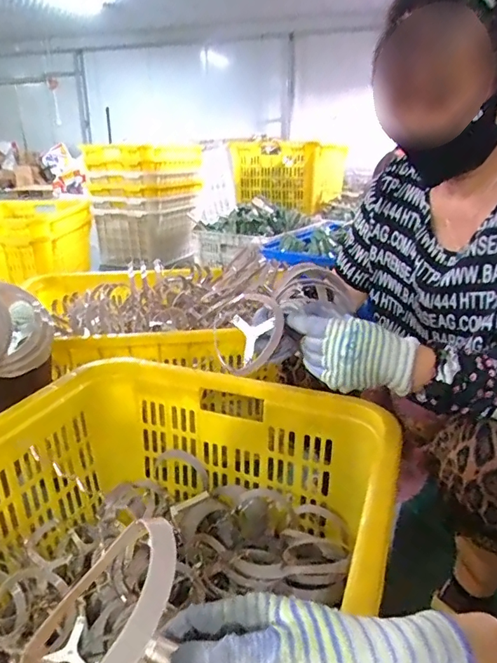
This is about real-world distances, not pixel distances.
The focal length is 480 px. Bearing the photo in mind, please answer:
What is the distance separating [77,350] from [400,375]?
2.524ft

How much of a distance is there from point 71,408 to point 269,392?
0.374 metres

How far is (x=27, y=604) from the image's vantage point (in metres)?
0.693

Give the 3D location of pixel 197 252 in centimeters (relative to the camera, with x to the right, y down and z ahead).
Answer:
(-26.9, -41.8, 254.4)

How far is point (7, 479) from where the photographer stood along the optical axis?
29.76 inches

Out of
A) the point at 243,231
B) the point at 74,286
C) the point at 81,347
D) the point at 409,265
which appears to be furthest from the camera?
the point at 243,231

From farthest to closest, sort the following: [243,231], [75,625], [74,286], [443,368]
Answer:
[243,231] → [74,286] → [75,625] → [443,368]

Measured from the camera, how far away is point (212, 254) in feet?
8.197

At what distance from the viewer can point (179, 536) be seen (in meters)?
0.866

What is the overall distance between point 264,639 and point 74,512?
29.97 inches

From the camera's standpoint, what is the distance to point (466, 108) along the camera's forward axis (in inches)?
22.53

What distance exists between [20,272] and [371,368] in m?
2.285

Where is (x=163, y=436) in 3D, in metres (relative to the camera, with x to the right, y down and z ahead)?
(-0.171, 0.212, 0.962)

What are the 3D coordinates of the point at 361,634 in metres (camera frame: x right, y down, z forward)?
(0.059, 0.158, 0.250)

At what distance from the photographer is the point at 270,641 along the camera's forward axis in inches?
9.48

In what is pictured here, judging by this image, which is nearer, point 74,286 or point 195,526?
point 195,526

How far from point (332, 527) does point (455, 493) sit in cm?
28.8

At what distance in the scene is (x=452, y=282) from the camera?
28.48 inches

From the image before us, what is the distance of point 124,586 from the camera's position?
2.426ft

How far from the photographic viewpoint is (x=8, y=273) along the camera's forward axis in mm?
2418

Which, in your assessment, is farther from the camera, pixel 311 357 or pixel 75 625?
pixel 75 625

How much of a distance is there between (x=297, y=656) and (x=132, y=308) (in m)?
1.230

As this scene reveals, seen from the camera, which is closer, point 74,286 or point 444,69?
point 444,69
